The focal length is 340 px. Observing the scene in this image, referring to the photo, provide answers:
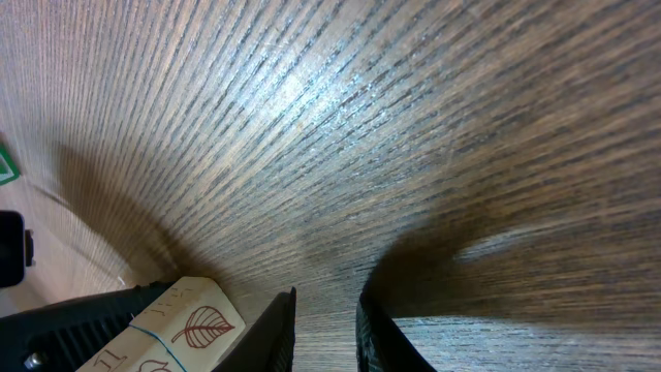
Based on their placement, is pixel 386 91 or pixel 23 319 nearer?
pixel 386 91

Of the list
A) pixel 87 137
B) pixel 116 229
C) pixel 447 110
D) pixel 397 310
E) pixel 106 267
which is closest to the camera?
pixel 447 110

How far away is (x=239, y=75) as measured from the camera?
77mm

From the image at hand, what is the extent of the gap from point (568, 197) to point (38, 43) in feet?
0.55

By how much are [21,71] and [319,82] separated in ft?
0.49

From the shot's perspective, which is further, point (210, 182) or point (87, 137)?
point (87, 137)

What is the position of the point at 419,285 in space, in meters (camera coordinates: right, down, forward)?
(0.022, 0.024, 0.081)

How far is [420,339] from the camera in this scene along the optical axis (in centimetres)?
9.2

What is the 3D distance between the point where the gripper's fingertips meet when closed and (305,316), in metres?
0.03

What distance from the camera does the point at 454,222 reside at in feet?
0.22

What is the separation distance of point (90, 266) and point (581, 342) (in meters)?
0.32

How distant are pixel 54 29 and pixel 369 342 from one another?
0.446 feet

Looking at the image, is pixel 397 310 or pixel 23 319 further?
pixel 23 319

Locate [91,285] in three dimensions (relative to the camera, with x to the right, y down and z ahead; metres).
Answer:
(-0.221, 0.094, 0.311)

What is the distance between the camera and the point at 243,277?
0.13 metres

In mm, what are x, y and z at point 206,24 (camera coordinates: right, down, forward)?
(-27, -36, 74)

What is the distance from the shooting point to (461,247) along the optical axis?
6.9 centimetres

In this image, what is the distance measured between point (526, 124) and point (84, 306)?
0.20m

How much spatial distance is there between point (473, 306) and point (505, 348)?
13 mm

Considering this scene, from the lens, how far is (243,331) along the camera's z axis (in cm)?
15.8

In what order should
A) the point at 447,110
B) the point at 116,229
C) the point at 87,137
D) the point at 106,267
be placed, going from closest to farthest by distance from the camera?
the point at 447,110
the point at 87,137
the point at 116,229
the point at 106,267

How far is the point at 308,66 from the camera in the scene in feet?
0.22

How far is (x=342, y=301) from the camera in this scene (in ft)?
0.34

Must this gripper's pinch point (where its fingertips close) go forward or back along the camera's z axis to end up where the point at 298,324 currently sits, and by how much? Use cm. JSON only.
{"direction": "forward", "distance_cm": 3.2}

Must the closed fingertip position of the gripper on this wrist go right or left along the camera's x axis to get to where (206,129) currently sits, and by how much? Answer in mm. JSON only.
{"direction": "left", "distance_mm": 34}

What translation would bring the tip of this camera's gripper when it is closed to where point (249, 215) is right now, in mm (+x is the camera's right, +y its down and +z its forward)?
(-24, -25, 10)

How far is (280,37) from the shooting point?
6.6 cm
